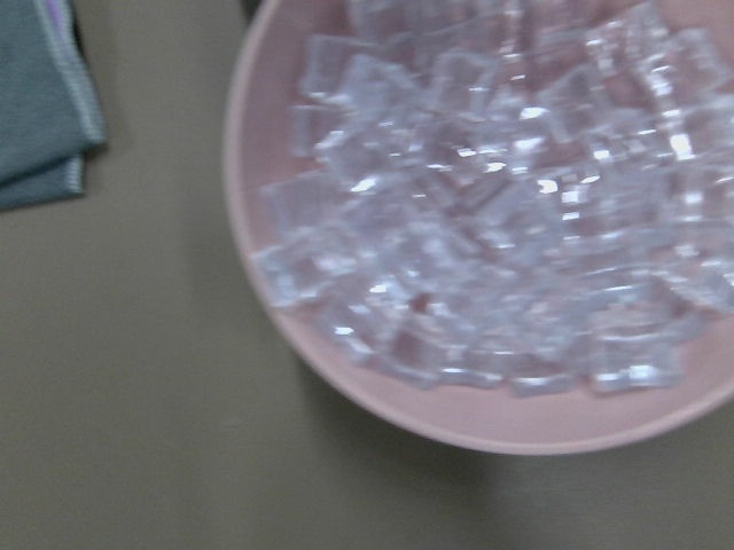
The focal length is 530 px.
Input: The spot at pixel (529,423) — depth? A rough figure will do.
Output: Roughly 20 cm.
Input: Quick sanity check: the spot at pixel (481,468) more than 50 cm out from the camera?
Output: No.
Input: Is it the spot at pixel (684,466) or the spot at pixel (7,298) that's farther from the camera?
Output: The spot at pixel (7,298).
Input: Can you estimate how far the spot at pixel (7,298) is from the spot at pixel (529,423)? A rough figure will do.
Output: Roughly 28 cm.
